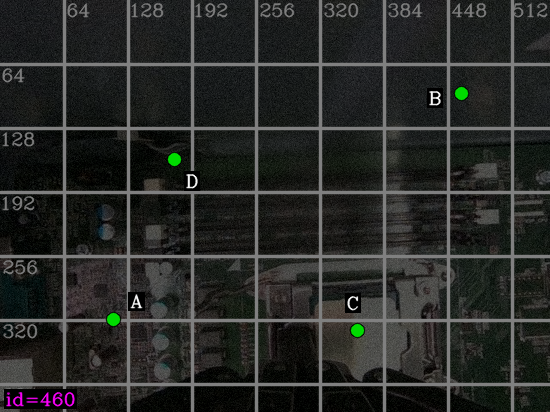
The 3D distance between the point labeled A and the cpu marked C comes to twelve centimetres.
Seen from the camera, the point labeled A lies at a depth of seventeen centimetres.
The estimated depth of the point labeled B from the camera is nine centimetres.
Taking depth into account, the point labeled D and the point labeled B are twelve centimetres apart.
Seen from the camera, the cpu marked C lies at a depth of sixteen centimetres.
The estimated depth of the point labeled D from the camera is seventeen centimetres.
